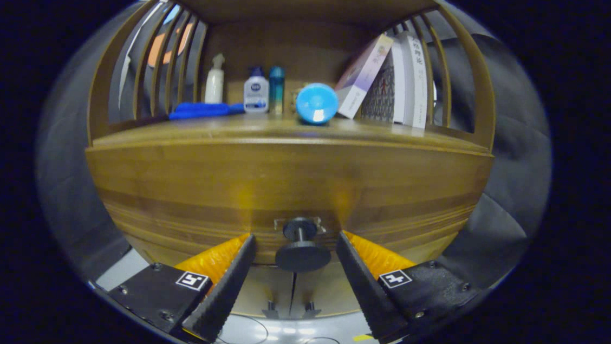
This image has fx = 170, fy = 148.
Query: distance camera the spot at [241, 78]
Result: ~0.376 metres
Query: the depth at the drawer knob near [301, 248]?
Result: ~0.098 metres
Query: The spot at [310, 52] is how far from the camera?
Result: ~0.365 metres
